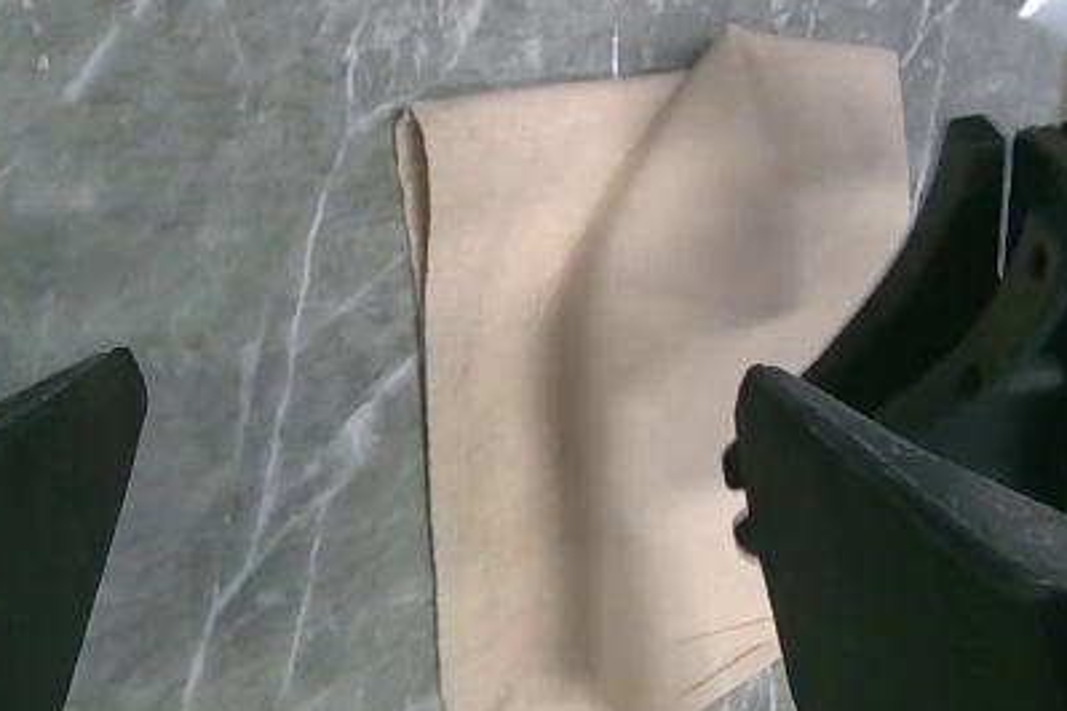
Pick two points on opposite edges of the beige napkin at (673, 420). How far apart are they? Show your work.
Actual size ≈ 25.1 cm
Edge pixels: (646, 77), (697, 709)
Size in pixels = √((697 − 646)² + (709 − 77)²) = 634 px
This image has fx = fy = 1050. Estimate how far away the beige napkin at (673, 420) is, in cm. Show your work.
Distance = focal length × actual size ÷ size in pixels = 1050 × 25.1 ÷ 634 = 41.6 cm
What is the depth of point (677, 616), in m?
0.41
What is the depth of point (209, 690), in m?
0.30
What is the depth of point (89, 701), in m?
0.28
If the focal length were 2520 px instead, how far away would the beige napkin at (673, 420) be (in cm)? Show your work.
Distance = focal length × actual size ÷ size in pixels = 2520 × 25.1 ÷ 634 = 99.8 cm
